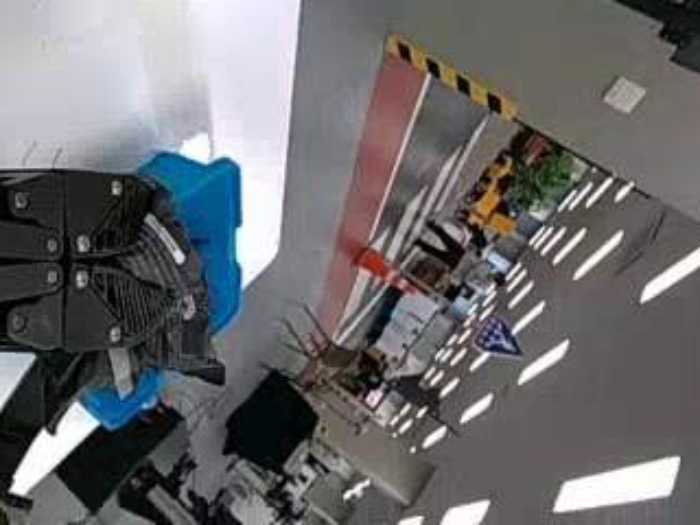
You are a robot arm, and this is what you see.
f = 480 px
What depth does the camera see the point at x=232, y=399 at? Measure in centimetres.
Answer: 442.2 cm.
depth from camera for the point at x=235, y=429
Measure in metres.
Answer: 4.595 m.
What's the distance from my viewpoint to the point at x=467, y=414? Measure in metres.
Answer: 6.985 m.
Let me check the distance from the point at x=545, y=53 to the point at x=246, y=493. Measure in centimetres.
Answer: 577.1 cm.
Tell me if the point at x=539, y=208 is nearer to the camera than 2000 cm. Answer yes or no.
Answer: Yes.
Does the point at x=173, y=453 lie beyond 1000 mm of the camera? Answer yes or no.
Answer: Yes.
